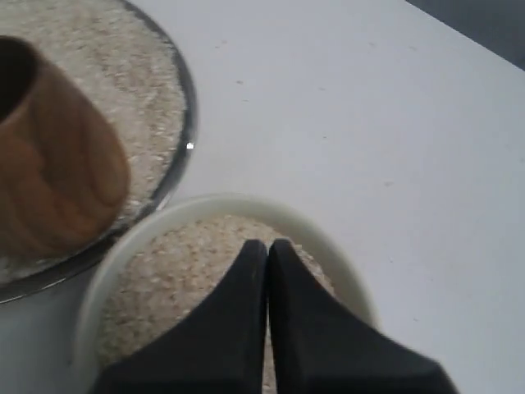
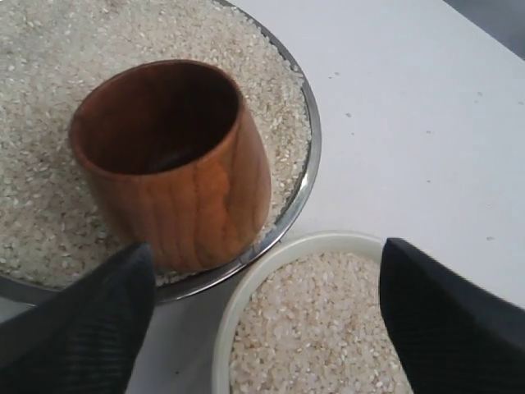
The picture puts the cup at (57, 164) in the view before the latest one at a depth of 14.5 centimetres.
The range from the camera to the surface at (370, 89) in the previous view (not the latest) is 33.3 centimetres.
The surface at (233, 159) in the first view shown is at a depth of 27.5 centimetres.
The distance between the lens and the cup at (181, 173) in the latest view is 13.3 centimetres.
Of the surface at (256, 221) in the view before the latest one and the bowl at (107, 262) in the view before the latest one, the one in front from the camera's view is the bowl at (107, 262) in the view before the latest one.
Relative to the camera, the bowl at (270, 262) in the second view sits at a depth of 18.9 centimetres.
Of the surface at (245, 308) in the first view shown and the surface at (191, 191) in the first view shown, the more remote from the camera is the surface at (191, 191) in the first view shown.
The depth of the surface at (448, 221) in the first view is 28.4 centimetres.
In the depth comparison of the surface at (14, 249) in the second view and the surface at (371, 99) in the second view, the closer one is the surface at (14, 249) in the second view.
